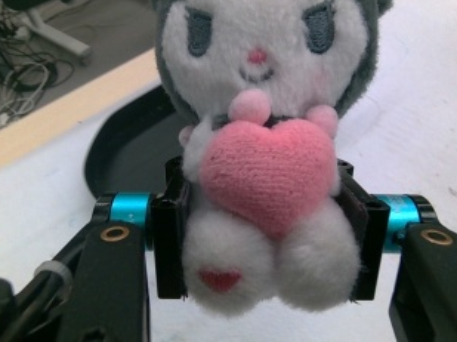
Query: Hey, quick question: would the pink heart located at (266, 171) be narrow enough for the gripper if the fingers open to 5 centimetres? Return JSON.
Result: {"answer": true}
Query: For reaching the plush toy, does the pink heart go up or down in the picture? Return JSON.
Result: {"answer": "up"}
